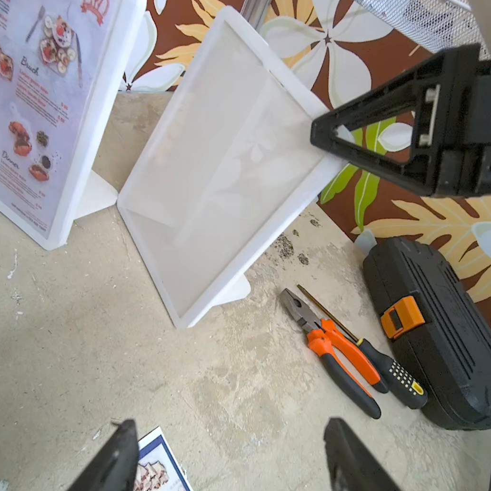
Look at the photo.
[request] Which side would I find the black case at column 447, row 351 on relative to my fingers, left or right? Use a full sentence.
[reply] In the photo, the black case at column 447, row 351 is found to the right of the gripper.
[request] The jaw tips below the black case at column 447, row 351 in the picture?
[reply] Yes.
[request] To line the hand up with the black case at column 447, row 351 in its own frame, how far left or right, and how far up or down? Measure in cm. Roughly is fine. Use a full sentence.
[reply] The sideways and vertical offset from the gripper's axis to the black case at column 447, row 351 is 25 cm right and 18 cm down.
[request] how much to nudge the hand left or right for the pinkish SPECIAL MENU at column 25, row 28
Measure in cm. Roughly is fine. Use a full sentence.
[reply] Measured sideways from the fingers, the position of the pinkish SPECIAL MENU at column 25, row 28 is 15 cm left.
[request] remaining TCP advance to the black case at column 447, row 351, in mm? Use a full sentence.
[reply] Along the gripper's pointing direction, the black case at column 447, row 351 lies ahead of the fingertips by 228 mm.
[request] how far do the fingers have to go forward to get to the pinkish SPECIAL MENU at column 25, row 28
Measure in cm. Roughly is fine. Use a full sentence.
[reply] Ignoring sideways offset, the pinkish SPECIAL MENU at column 25, row 28 is ahead of the fingertips along the gripper's pointing direction by 22 cm.
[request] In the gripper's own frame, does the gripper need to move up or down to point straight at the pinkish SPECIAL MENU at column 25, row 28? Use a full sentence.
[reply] In the gripper frame, pointing straight at the pinkish SPECIAL MENU at column 25, row 28 requires the gripper to move up.
